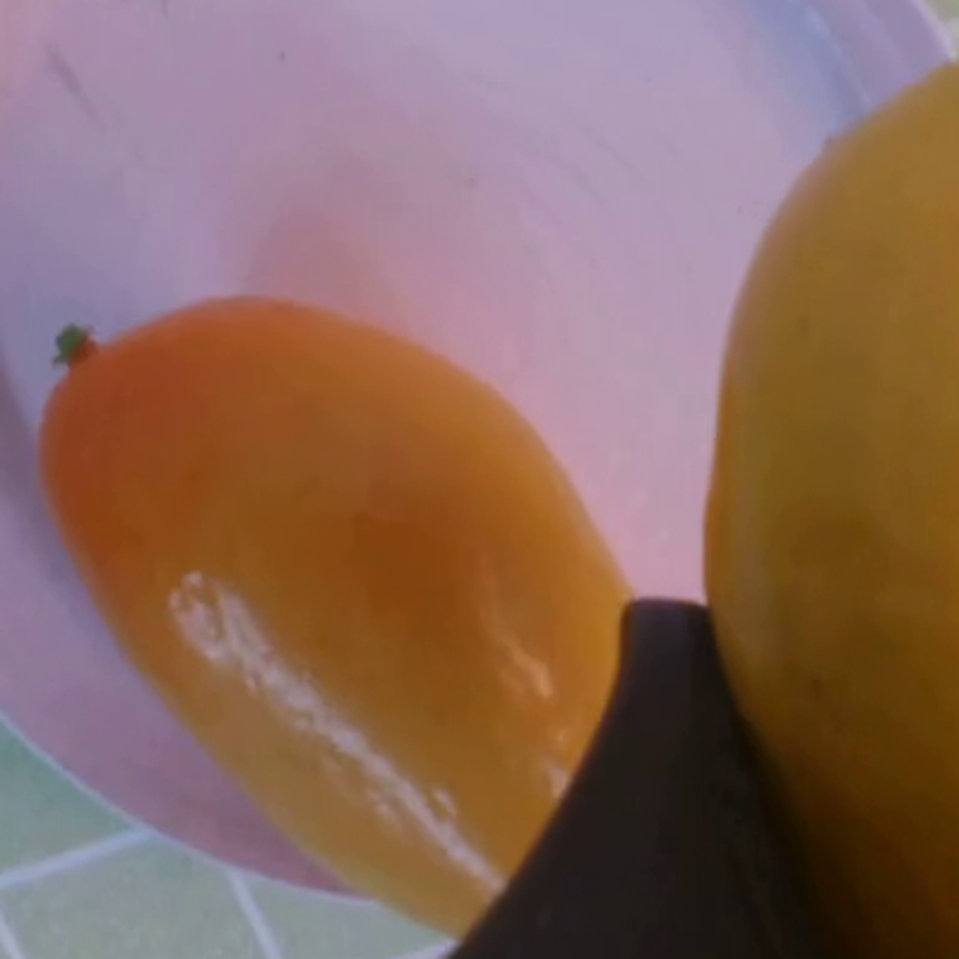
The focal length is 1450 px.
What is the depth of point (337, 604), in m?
0.198
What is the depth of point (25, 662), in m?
0.250
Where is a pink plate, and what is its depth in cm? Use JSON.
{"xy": [479, 82], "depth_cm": 23.4}
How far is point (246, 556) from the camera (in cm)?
20.0
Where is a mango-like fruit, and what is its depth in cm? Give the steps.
Position in the image: (347, 561)
Edges: (183, 718), (515, 412)
Size in the image = sqrt((515 - 183)**2 + (718 - 412)**2) = 452 px
Physical size ~ 6.5 cm
Depth = focal length * physical size / size in the image = 1450 * 6.5 / 452 = 20.9 cm
